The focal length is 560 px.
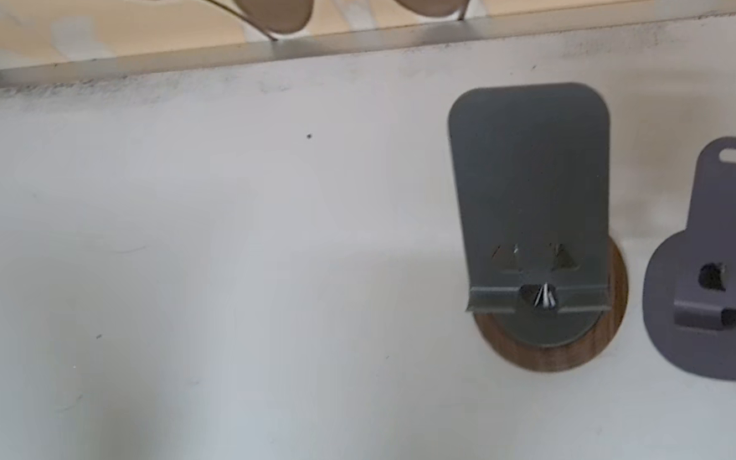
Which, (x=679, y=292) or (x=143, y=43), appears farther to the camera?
(x=143, y=43)

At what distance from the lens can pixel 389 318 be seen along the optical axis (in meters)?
0.349

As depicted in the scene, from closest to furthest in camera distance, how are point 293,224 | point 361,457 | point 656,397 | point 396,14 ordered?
point 656,397, point 361,457, point 293,224, point 396,14

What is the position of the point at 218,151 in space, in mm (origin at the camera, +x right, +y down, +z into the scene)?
(-103, -54, 449)

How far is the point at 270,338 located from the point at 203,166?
5.59 inches

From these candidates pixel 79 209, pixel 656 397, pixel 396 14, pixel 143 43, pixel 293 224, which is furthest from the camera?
pixel 143 43

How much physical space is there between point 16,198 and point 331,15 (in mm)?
278

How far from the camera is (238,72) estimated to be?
474 mm

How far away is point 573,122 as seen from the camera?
213 millimetres

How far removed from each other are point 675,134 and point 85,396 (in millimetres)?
408

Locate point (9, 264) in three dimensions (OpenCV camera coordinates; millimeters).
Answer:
(-253, 24, 477)

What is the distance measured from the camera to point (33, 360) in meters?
0.435

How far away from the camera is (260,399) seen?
0.361 metres

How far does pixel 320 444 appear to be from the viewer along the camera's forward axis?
0.336 meters

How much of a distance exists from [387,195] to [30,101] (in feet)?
1.112

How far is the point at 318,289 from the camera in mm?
374

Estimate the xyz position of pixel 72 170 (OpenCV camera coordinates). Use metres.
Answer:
(-0.219, -0.042, 0.494)

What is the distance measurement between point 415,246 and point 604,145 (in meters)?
0.166

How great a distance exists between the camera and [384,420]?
12.87 inches

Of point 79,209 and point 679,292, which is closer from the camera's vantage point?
point 679,292

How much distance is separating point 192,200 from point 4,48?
0.238 meters

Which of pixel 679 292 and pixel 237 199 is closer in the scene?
pixel 679 292

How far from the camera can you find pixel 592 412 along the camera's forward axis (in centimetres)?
28.4
